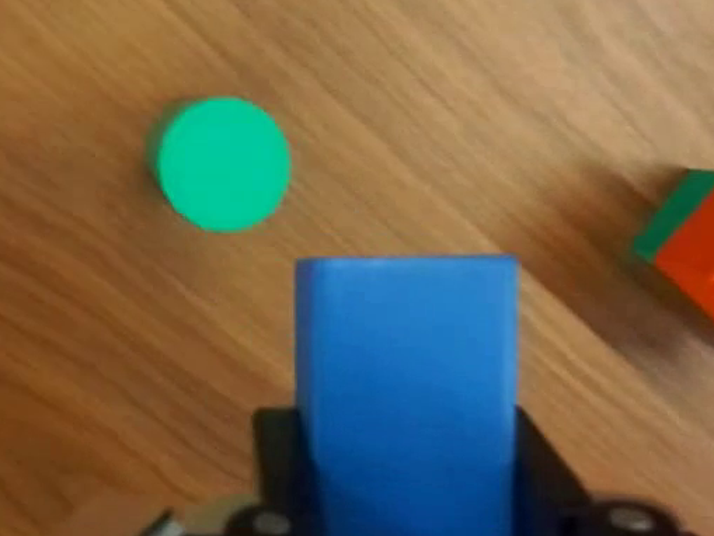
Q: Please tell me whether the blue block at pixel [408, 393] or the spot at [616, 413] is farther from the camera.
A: the spot at [616, 413]
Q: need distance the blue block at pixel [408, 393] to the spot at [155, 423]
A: 0.175 m
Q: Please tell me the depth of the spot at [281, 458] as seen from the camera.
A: 0.145 m
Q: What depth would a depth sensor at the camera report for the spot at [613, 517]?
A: 0.132 m
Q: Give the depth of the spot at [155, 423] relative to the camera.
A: 0.311 m
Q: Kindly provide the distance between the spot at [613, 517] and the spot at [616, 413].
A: 0.219 m
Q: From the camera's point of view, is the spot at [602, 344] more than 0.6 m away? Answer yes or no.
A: no
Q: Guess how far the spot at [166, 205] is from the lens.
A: 0.302 m
